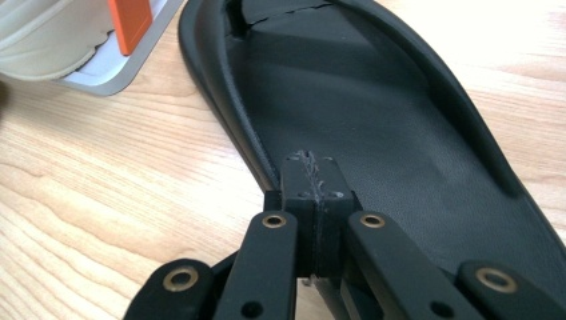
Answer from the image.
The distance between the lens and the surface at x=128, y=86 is 22.2 centimetres.
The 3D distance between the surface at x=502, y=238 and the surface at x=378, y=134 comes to 7.5 centimetres.
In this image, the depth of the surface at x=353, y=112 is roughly 17.0 centimetres.
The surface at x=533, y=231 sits 10.2 centimetres from the camera.
